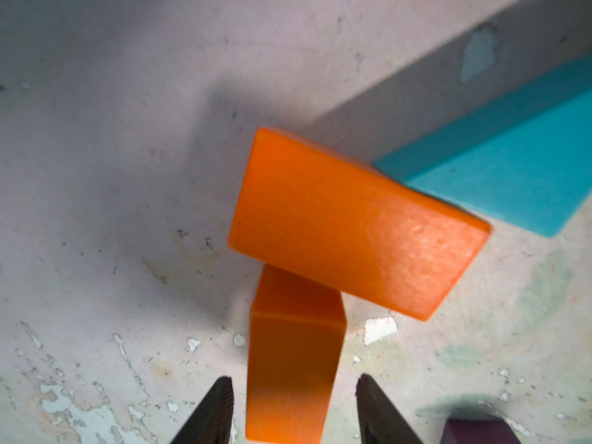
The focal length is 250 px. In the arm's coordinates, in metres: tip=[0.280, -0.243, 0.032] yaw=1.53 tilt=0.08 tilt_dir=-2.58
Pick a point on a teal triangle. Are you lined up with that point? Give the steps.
Teal triangle: pixel (517, 162)
Where the gripper would land: (296, 372)
Error right in the picture ≈ 0.051 m
Error up in the picture ≈ 0.075 m
Picture right, in the arm's axes = (cos(yaw), sin(yaw)) = (cos(1.53), sin(1.53)) = (0.041, 0.999)
Picture up, in the arm's axes = (-sin(yaw), cos(yaw)) = (-0.999, 0.041)
Move = error right × picture right + error up × picture up = 0.051 × (0.041, 0.999) + 0.075 × (-0.999, 0.041) = (-0.073, 0.054) m
Goal = tip + move = (0.280, -0.243) + (-0.073, 0.054) = (0.207, -0.189) m
Length of the move = √((-0.073)² + 0.054²) = 0.091 m
Lined up (within 0.02 m)? 0.091 ≥ 0.02, so no
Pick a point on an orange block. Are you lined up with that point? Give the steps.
Orange block: pixel (374, 255)
Where the gripper would land: (296, 372)
Error right in the picture ≈ 0.020 m
Error up in the picture ≈ 0.055 m
Picture right, in the arm's axes = (cos(yaw), sin(yaw)) = (cos(1.53), sin(1.53)) = (0.041, 0.999)
Picture up, in the arm's axes = (-sin(yaw), cos(yaw)) = (-0.999, 0.041)
Move = error right × picture right + error up × picture up = 0.020 × (0.041, 0.999) + 0.055 × (-0.999, 0.041) = (-0.054, 0.022) m
Goal = tip + move = (0.280, -0.243) + (-0.054, 0.022) = (0.226, -0.221) m
Length of the move = √((-0.054)² + 0.022²) = 0.058 m
Lined up (within 0.02 m)? 0.058 ≥ 0.02, so no
